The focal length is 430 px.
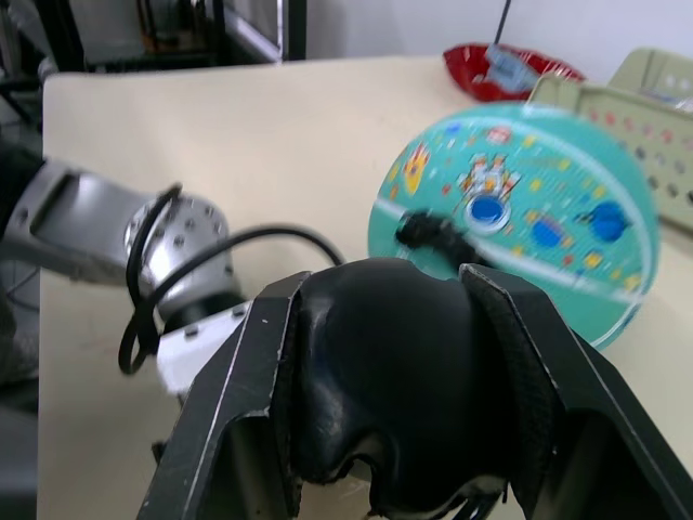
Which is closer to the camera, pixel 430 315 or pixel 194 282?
pixel 430 315

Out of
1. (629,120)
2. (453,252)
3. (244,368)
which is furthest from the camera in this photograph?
(629,120)

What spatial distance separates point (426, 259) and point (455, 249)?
17mm

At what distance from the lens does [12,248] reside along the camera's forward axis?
231 mm

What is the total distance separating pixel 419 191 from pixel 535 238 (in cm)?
6.4

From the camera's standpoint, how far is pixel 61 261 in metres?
0.238

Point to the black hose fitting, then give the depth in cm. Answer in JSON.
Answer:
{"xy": [432, 232], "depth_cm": 19.5}

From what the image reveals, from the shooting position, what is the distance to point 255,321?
71mm

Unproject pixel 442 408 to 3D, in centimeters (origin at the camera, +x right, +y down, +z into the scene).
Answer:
(1.5, 2.4, 6.6)

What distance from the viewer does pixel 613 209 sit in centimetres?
19.9

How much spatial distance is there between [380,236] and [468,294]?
175mm

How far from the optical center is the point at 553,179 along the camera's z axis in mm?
201

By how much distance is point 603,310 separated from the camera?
207 mm

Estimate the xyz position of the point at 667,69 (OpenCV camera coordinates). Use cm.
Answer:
(42.4, -24.5, 55.7)

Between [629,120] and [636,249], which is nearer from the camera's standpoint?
[636,249]

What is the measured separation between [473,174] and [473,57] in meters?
0.621

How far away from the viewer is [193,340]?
179 mm

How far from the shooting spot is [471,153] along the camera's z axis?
22.0 centimetres
